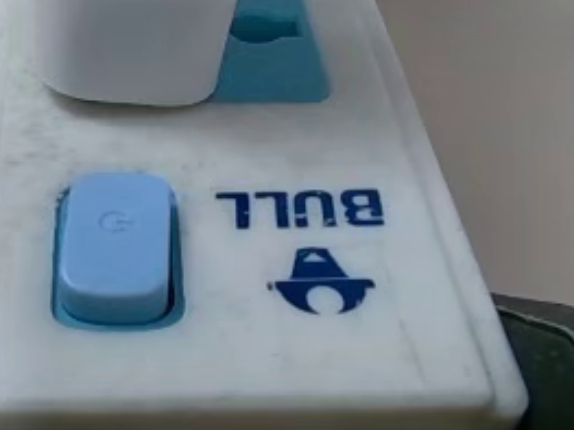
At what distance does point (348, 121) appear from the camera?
101 mm

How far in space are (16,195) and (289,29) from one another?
1.73 inches

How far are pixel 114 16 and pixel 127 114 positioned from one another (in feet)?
0.04

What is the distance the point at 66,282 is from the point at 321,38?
0.05m

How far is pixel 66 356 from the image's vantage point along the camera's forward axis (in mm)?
73

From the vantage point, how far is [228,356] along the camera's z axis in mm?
76

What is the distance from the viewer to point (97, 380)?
0.236 feet

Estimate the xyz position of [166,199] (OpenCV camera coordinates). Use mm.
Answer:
(-12, -2, 84)

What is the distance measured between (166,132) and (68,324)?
0.092ft

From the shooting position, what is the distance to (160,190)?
8.5 centimetres

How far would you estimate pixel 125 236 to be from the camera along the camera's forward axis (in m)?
0.08

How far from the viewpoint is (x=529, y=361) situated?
0.08 meters

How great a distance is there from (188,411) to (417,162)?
40mm

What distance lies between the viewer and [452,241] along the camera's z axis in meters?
0.09

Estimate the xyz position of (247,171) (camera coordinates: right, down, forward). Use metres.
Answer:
(-0.004, -0.005, 0.093)

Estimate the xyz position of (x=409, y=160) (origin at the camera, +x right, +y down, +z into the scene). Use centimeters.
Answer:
(1.3, -0.6, 9.8)

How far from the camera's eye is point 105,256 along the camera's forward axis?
0.255 ft
